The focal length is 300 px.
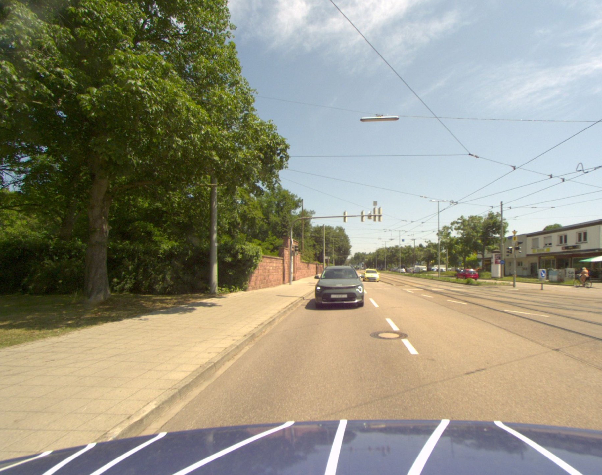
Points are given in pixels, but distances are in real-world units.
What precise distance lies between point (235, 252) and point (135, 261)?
4.58m

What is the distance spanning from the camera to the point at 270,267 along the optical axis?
20.1m

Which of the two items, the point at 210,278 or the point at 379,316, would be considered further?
the point at 210,278

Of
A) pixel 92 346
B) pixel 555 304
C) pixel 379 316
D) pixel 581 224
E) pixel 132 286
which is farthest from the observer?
pixel 581 224

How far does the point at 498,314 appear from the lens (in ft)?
30.2

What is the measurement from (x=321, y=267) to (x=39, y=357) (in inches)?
2125

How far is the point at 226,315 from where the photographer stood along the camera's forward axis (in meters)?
9.54

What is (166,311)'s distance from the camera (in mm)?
10326

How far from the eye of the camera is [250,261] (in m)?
15.4

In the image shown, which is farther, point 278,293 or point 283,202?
point 283,202

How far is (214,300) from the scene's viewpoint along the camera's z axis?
12.8 meters

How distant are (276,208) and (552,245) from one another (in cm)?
5451

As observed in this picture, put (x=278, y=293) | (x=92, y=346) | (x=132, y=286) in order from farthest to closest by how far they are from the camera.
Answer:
1. (x=278, y=293)
2. (x=132, y=286)
3. (x=92, y=346)

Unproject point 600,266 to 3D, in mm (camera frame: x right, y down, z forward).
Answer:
(40027, 3577, 34650)

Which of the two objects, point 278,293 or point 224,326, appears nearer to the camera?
point 224,326

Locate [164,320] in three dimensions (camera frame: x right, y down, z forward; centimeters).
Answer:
(-361, 228, 861)

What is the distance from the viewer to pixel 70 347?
240 inches

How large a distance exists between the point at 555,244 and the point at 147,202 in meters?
47.9

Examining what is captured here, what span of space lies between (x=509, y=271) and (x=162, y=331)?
60.8 metres

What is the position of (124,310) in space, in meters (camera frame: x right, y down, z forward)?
(-5.59, 2.43, 10.52)

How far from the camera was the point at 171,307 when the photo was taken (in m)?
11.0

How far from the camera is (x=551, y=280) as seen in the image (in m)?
28.8

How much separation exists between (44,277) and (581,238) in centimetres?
5318
